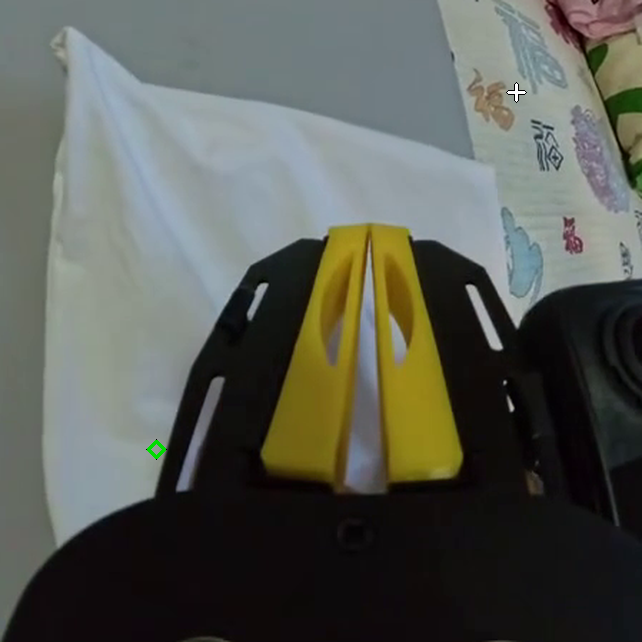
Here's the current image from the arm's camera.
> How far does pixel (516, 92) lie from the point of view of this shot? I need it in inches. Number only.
20.1
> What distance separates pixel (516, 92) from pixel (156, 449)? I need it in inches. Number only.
25.9
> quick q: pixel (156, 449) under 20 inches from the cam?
Yes.
